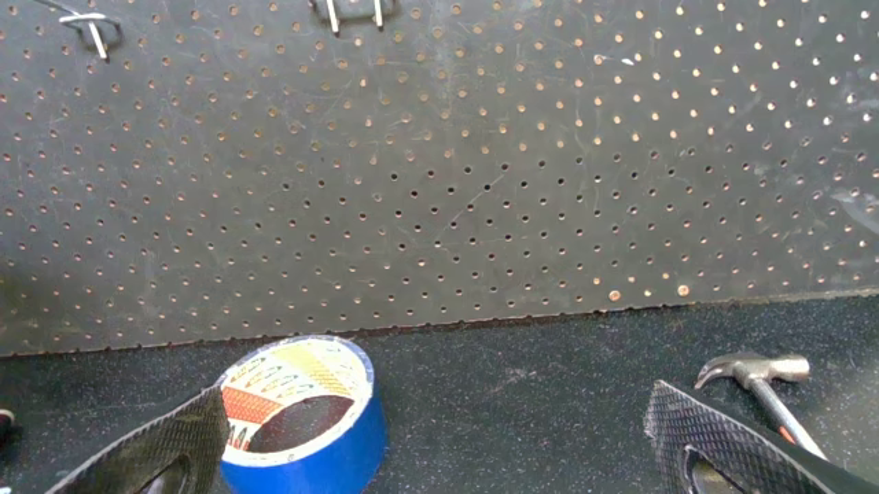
Q: left or right for the tape roll
A: left
Q: From the jaws, how far left or right is the hammer located at x=751, y=368?
A: 18.7 cm to the right
Q: How much further along its pointing direction must the tool tip go to reach the level of the tape roll?
A: roughly 6.8 cm
Q: Is the hammer located at x=751, y=368 beyond where the jaws end up after a 20 cm advance along their pointing direction?
A: nope
